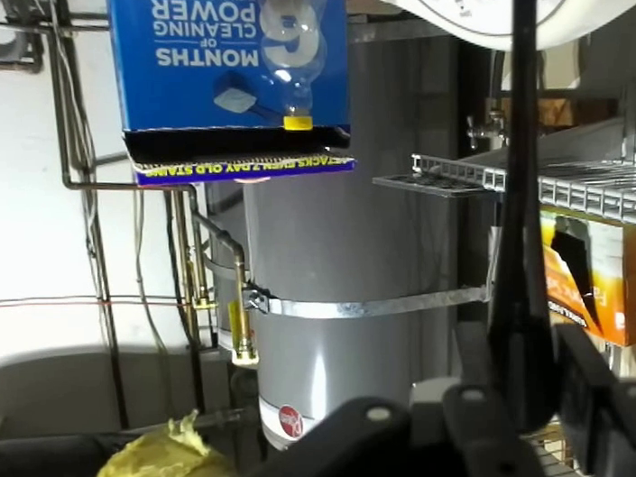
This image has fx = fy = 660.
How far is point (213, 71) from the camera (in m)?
0.850
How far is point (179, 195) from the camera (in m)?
2.289
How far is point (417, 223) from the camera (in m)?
1.402
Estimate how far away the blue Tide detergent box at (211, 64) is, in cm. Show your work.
Real size ≈ 29.0 cm
Opposite edges: (118, 69), (347, 59)
Apparent size = √((347 - 118)² + (69 - 59)²) = 229 px
Distance = focal length × real size / apparent size = 660 × 29.0 / 229 = 83.6 cm
